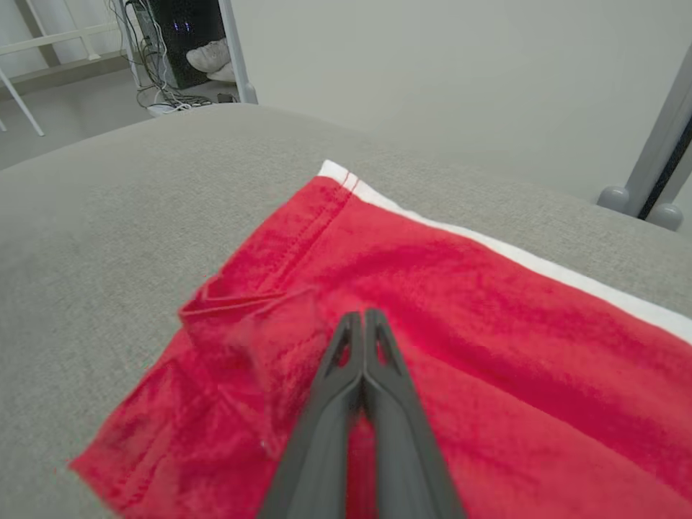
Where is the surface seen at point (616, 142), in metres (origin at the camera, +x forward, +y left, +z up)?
(0.509, -0.393, 0.171)

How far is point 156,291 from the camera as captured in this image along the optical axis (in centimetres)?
20.9

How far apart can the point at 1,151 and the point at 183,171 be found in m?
1.853

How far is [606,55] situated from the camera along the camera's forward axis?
476mm

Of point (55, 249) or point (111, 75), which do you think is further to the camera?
point (111, 75)

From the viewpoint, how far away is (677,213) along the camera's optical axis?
48.5 centimetres

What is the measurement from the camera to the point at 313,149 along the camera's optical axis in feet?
1.268

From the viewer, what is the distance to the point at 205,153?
0.392m

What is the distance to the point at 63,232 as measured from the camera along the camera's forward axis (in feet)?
0.903

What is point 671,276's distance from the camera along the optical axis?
0.197 metres

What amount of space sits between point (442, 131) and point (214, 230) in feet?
1.901

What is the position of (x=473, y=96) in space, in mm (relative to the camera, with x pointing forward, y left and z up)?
(634, -222, 284)

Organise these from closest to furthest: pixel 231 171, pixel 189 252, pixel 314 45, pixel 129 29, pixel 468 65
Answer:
pixel 189 252
pixel 231 171
pixel 468 65
pixel 314 45
pixel 129 29

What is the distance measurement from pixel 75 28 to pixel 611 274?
2.751m

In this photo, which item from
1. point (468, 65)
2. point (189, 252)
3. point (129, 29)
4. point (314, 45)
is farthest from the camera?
point (129, 29)

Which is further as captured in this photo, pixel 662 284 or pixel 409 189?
pixel 409 189

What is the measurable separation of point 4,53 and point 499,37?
2521 mm

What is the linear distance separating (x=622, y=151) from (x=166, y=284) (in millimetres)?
613

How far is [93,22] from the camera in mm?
2039

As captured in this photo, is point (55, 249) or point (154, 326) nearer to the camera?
point (154, 326)

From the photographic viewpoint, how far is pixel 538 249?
0.219 meters

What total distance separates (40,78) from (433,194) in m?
2.605

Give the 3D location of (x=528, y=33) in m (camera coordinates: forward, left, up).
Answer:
(0.530, -0.268, 0.332)
